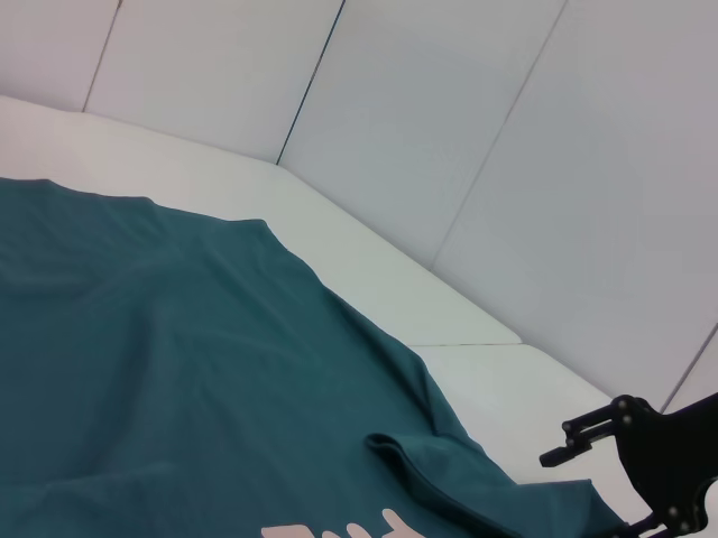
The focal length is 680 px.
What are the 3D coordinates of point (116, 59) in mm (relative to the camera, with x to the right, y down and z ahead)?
(-333, -302, 975)

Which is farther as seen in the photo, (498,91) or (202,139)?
(202,139)

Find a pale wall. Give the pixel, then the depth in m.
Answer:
(505, 169), 0.977 m

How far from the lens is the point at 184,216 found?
0.751 metres

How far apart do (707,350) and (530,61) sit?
448 millimetres

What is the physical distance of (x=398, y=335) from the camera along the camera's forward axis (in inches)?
28.40

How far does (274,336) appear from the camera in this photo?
1.886 feet

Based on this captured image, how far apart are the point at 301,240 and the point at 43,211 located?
0.350 m

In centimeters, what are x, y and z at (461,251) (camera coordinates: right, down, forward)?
(16.4, -3.2, 102.0)

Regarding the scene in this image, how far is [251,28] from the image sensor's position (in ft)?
3.609

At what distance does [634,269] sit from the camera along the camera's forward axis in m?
0.856

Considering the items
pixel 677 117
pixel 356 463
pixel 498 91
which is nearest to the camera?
pixel 356 463

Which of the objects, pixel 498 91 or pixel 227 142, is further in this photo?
pixel 227 142

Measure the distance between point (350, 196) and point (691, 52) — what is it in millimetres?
550

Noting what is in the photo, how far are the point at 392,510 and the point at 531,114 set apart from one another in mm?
685

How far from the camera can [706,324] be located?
801 mm

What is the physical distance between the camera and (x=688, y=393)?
811 mm

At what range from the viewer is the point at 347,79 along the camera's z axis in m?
1.181
